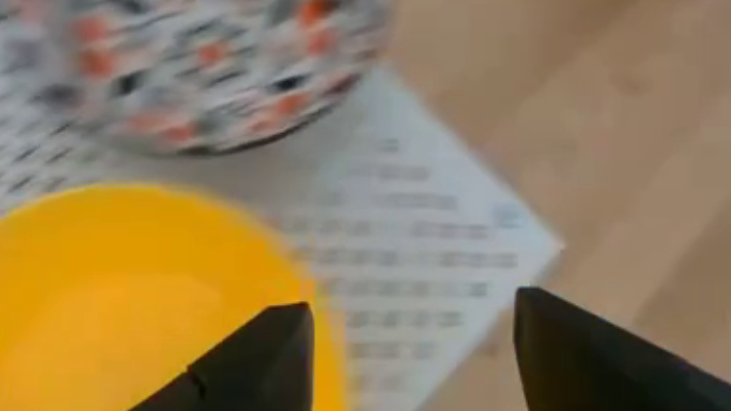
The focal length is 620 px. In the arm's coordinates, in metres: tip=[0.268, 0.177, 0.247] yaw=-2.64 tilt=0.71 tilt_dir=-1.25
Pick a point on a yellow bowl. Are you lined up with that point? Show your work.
Yellow bowl: at (73, 304)
Going straight down, the gripper lands at: (352, 351)
Offset right in the picture ≈ -0.080 m
Offset up in the picture ≈ 0.014 m
Picture right, in the arm's axes = (cos(yaw), sin(yaw)) = (cos(-2.64), sin(-2.64)) = (-0.877, -0.481)
Picture up, in the arm's axes = (-sin(yaw), cos(yaw)) = (0.481, -0.877)
Move = offset right · picture right + offset up · picture up = -0.080 · (-0.877, -0.481) + 0.014 · (0.481, -0.877) = (0.077, 0.026) m
New position = tip + move = (0.268, 0.177) + (0.077, 0.026) = (0.345, 0.203) m
Distance to move = √(0.077² + 0.026²) = 0.081 m
Lined up (within 0.02 m)? 0.081 ≥ 0.02, so no
